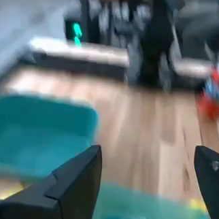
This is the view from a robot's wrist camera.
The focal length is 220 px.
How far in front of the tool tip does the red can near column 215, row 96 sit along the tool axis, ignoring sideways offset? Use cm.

37.2 cm

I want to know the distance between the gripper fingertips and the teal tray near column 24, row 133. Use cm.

39.5 cm

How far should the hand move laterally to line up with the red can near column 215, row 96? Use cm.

right 17.5 cm

